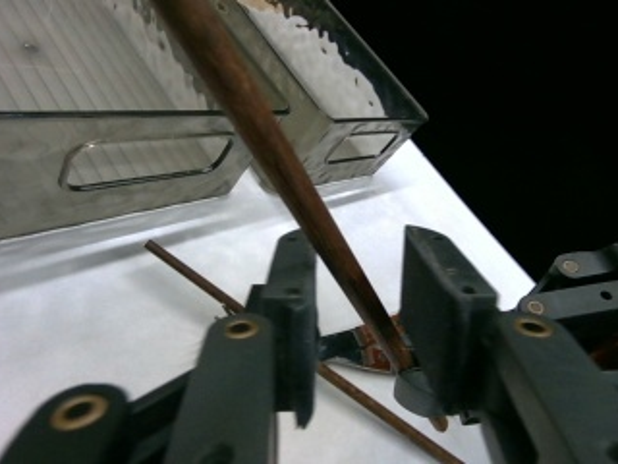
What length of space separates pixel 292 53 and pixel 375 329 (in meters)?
0.416

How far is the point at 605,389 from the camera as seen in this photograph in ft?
0.181

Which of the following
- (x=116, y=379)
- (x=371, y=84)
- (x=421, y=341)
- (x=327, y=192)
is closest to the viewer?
(x=421, y=341)

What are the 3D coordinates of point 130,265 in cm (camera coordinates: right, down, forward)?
(-9.0, 1.7, 21.5)

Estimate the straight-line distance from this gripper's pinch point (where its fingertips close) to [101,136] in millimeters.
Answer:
118

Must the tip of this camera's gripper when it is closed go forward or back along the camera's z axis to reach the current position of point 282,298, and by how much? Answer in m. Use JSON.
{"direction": "back", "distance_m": 0.037}

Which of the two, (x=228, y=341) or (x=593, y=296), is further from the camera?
(x=593, y=296)

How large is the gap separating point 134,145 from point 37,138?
0.112 m

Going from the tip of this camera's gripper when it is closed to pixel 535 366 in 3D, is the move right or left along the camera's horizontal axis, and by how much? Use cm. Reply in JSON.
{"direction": "right", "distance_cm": 1.9}

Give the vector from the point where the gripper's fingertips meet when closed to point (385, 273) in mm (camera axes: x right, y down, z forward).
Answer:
(46, 25, 218)

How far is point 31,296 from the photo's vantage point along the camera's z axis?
181 mm

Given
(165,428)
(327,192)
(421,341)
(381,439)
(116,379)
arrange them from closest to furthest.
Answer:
1. (165,428)
2. (421,341)
3. (116,379)
4. (381,439)
5. (327,192)

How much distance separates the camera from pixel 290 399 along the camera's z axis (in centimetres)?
7.7

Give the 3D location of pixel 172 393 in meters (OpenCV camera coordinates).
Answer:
(-0.021, 0.026, 0.067)

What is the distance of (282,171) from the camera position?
7.0cm

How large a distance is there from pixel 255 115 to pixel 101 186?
0.515ft

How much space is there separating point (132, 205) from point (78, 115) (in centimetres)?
7.8

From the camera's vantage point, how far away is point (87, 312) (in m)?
0.190

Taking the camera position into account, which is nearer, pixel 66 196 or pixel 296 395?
pixel 296 395

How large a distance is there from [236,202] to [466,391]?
0.733ft

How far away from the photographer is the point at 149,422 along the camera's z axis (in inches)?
2.54

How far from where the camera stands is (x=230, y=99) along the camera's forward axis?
6.1 centimetres

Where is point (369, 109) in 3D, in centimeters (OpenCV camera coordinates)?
(5.9, -11.9, 40.5)

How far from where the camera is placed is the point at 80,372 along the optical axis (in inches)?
6.86

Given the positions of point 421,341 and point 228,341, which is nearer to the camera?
point 228,341

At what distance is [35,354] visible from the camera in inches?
6.65

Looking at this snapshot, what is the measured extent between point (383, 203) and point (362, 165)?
4.7 cm
